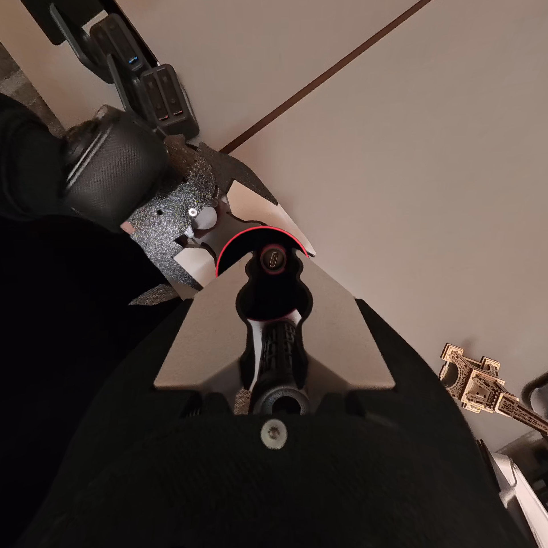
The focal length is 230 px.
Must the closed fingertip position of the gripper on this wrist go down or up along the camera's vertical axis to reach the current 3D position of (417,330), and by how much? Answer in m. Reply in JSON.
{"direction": "down", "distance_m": 0.099}

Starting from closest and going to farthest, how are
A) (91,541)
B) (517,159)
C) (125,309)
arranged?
(91,541), (125,309), (517,159)

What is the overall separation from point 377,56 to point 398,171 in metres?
0.161

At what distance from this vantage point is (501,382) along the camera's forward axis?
1.021ft

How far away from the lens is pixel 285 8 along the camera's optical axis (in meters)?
0.343

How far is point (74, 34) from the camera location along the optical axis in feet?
0.885

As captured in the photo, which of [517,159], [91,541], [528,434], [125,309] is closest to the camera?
[91,541]

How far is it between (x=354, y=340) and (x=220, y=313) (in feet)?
0.158

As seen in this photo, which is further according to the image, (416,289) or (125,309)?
(416,289)

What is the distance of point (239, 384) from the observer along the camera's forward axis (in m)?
0.075

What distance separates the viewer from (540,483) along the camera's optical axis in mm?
314

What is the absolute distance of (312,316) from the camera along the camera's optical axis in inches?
3.36

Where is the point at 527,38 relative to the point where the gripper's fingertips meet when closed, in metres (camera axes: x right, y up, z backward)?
(0.351, 0.312, -0.165)

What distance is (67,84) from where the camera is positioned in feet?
1.153

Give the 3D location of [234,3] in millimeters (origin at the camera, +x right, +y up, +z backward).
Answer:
(-59, 403, -343)

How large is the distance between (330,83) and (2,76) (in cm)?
159.7

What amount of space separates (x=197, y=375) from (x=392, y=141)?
0.392 m

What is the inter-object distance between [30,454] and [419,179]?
493mm

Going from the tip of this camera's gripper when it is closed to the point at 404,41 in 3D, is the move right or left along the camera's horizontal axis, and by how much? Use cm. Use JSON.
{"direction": "right", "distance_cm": 18.2}

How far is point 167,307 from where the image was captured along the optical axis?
0.384 meters

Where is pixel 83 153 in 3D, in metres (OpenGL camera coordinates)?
(-0.068, 0.043, -0.082)

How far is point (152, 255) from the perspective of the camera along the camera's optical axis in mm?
178

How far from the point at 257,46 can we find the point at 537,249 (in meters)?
0.512

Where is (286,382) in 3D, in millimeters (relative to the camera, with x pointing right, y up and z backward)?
(9, -79, -169)

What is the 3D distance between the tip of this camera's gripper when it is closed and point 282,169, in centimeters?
22.7

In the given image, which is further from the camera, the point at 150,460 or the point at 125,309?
the point at 125,309

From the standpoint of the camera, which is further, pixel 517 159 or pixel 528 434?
pixel 528 434
